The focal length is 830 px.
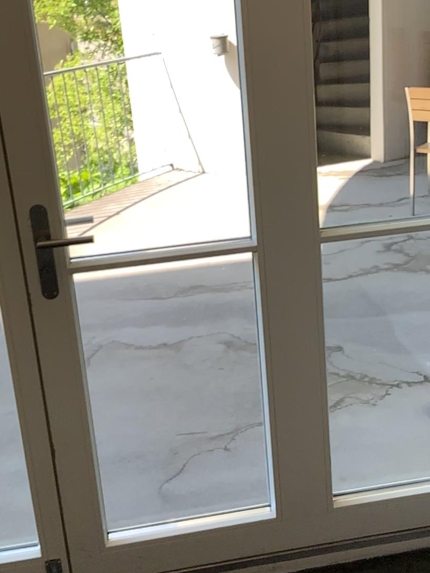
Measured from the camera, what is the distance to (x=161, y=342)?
377 centimetres

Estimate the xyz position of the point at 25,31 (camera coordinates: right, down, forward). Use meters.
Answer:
(-0.43, -0.58, 1.86)

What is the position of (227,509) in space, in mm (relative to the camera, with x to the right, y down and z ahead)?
(39, 668, 2550)

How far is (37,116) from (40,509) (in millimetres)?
1031

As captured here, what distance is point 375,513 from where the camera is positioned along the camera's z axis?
2.36 m

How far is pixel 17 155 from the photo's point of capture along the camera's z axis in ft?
6.24

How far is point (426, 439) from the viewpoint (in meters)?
2.84

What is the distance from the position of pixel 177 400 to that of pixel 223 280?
4.25ft

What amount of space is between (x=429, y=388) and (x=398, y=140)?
108cm

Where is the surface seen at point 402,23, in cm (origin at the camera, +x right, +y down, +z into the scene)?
(69, -97, 299)

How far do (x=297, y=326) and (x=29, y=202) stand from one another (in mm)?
731

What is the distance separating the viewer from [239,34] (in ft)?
6.14

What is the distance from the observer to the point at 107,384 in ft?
11.2

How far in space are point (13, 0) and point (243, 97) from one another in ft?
1.82

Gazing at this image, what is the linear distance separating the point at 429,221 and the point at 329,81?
45.8 inches

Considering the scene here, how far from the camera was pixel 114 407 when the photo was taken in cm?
321

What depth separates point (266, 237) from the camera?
2.04 meters

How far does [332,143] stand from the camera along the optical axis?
4132mm
